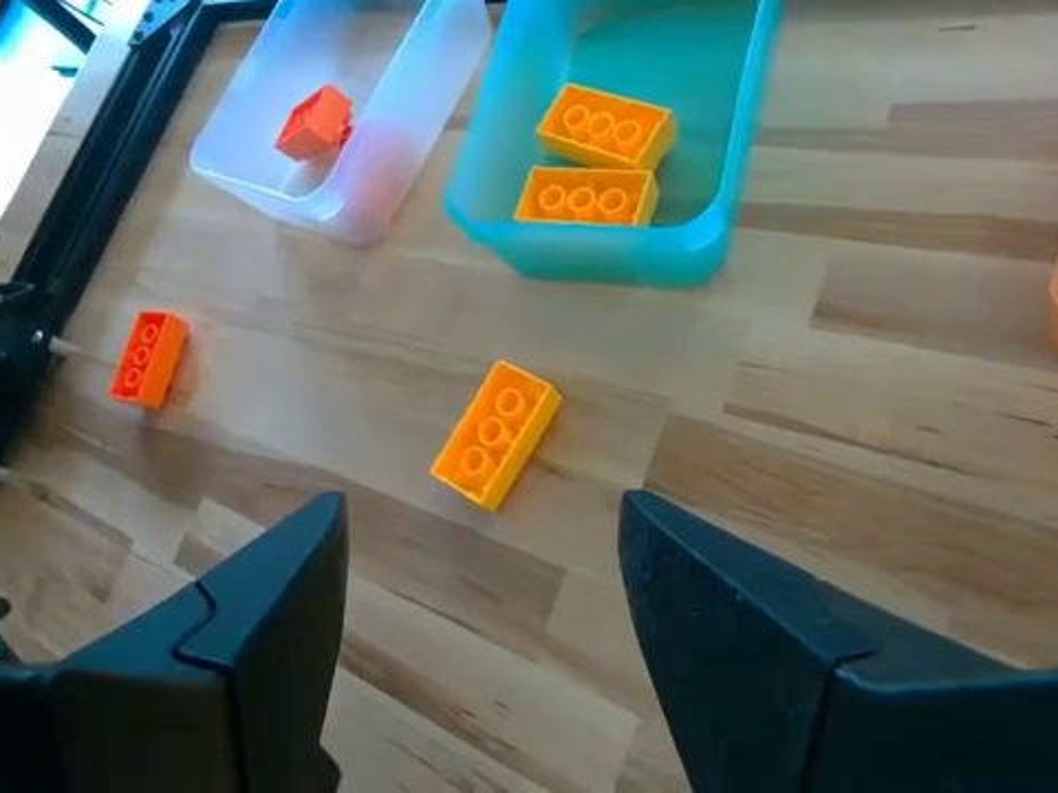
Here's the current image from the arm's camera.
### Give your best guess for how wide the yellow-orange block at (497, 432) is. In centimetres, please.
Approx. 3.9 cm

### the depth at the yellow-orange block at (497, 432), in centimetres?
Approx. 34.7 cm

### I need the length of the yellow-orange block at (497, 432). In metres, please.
Approx. 0.066 m

